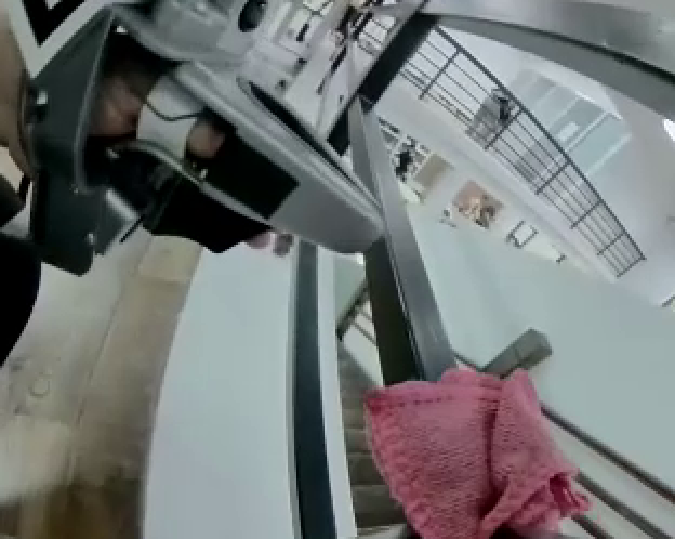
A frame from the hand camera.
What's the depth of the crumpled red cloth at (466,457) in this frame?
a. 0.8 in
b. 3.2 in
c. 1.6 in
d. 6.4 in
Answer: b
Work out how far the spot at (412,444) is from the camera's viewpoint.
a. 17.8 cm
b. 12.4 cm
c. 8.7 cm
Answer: c
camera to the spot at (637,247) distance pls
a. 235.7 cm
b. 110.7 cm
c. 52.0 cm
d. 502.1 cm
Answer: d
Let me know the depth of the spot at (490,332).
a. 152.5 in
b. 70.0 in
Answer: b
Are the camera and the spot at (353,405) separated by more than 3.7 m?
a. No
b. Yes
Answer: a
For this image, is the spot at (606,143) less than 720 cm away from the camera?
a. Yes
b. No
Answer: a
